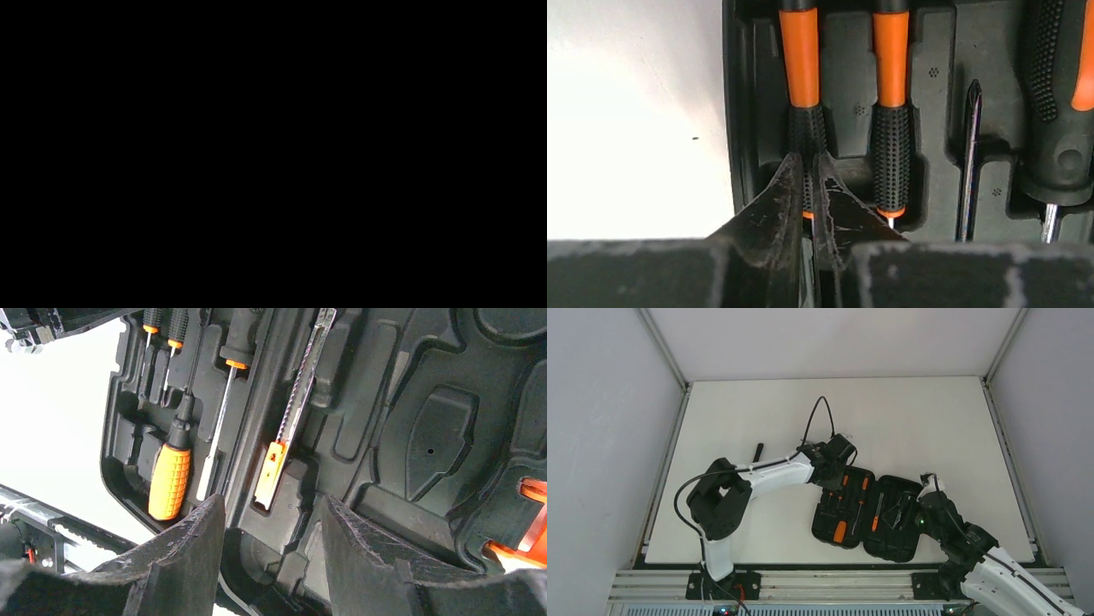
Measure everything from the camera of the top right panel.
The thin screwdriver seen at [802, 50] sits 5 inches from the camera.
